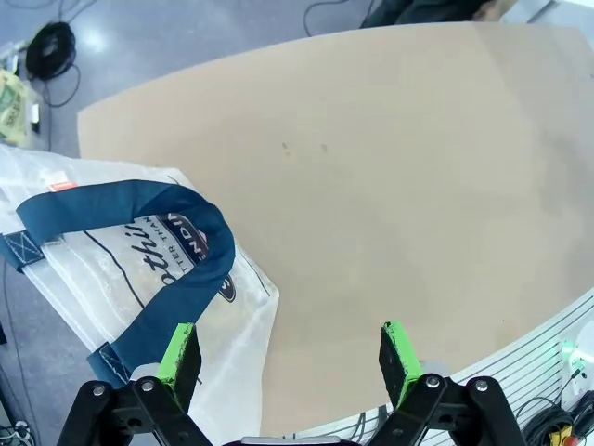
The distance from the camera to the spot at pixel column 126, row 54 is 125.3 centimetres.
Relative to the camera, the spot at pixel column 491, row 266 sits at a depth of 50.0 centimetres.
The camera depth at the spot at pixel column 213, row 98 is 46.9 centimetres.
The distance from the camera to the spot at pixel column 477, row 335 is 49.2 centimetres.
The spot at pixel column 323, row 67 sits 48.9 centimetres from the camera.
The spot at pixel column 258, row 17 has a depth from the camera of 129.6 centimetres.
